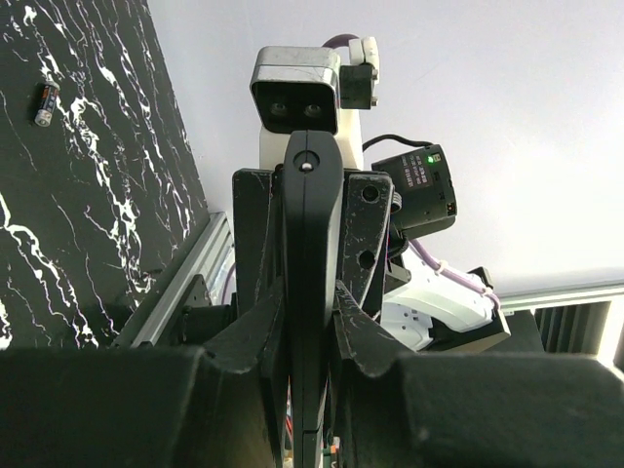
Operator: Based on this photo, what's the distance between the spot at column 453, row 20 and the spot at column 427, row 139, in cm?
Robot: 19.2
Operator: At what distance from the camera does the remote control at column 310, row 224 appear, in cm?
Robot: 8.6
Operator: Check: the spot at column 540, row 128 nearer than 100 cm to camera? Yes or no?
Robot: Yes
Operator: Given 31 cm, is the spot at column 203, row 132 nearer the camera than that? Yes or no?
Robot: No
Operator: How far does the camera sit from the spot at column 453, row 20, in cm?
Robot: 60.3
